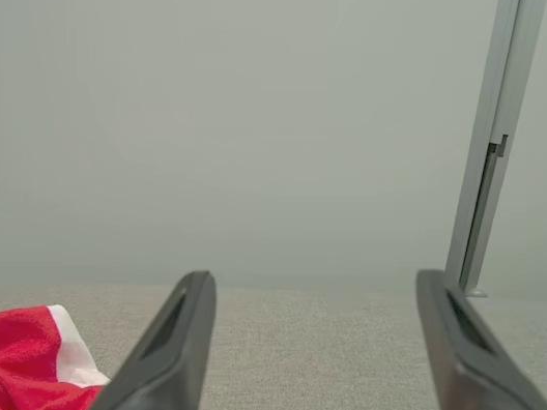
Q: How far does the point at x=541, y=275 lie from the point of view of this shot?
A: 81.0 centimetres
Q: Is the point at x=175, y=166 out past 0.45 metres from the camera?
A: yes
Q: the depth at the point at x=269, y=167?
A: 75.1 centimetres
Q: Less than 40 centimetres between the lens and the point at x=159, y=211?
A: no
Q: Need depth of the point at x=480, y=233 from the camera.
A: 79.2 centimetres
